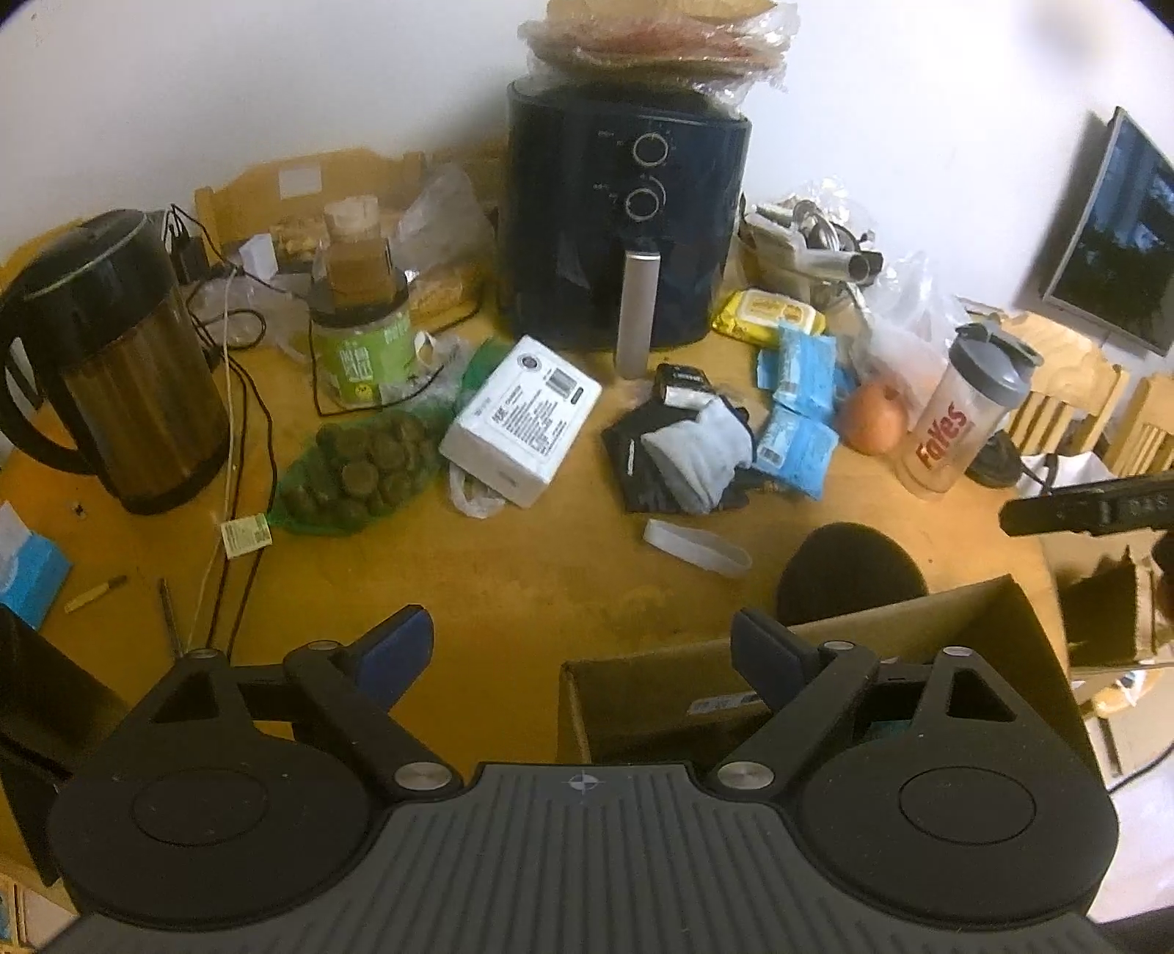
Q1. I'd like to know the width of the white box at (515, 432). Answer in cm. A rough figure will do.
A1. 8 centimeters

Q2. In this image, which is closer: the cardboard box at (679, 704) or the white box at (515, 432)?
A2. The cardboard box

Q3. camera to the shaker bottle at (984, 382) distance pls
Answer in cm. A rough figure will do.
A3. 37 centimeters

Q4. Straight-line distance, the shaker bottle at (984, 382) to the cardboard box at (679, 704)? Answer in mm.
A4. 381 millimeters

